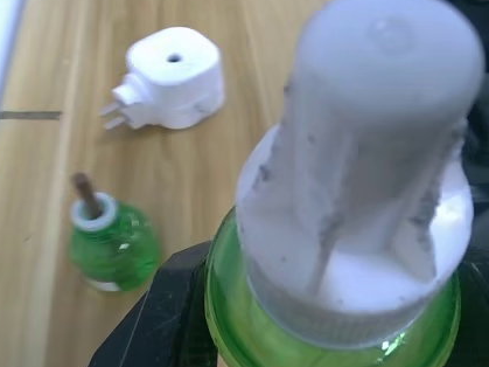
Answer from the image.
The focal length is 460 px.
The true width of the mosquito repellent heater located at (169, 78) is sixty-six millimetres.
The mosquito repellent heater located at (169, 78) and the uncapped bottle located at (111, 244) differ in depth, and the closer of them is the uncapped bottle.
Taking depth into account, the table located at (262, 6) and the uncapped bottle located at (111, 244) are two hundred eighty-eight millimetres apart.
